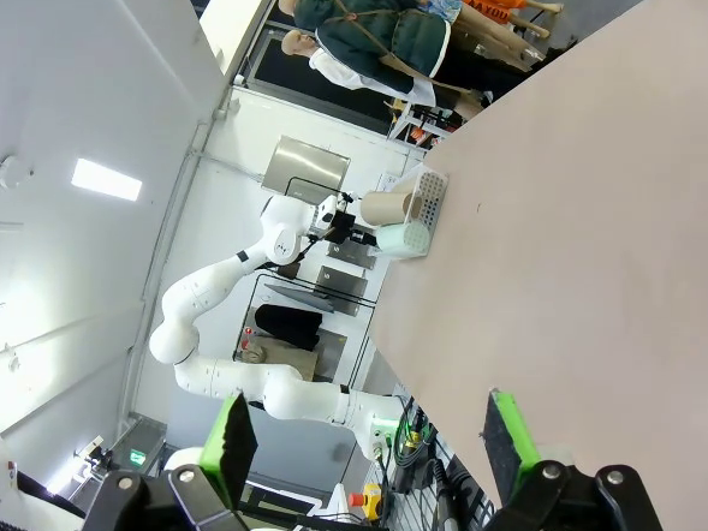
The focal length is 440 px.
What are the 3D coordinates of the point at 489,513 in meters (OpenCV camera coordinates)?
(0.220, 0.405, 0.612)

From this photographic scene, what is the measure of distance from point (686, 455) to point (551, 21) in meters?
3.25

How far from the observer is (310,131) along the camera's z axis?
4199mm

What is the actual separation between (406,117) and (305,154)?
1338 mm

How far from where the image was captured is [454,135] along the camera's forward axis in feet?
3.41

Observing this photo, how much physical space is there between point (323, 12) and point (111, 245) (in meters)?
2.11

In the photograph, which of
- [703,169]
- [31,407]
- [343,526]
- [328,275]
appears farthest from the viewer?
[328,275]

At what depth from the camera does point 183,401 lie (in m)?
3.85

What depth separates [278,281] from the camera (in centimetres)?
418.0

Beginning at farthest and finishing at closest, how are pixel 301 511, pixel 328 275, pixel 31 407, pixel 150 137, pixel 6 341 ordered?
pixel 328 275 → pixel 150 137 → pixel 31 407 → pixel 6 341 → pixel 301 511

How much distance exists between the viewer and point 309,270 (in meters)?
4.25

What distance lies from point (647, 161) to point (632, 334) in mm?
163

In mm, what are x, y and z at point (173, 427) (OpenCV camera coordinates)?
(-1771, 1566, 3833)

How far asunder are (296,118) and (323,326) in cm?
208.9

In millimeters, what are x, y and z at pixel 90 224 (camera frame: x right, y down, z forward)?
(-1656, -268, 2406)

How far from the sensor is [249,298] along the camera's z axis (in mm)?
4114

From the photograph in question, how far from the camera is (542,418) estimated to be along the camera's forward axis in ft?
1.26

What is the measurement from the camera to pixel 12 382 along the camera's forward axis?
1821mm

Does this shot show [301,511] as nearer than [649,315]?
No

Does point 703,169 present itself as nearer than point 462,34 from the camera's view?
Yes

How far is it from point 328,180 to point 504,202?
3704mm

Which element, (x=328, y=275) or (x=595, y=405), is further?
(x=328, y=275)

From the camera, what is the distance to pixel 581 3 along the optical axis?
2.17m
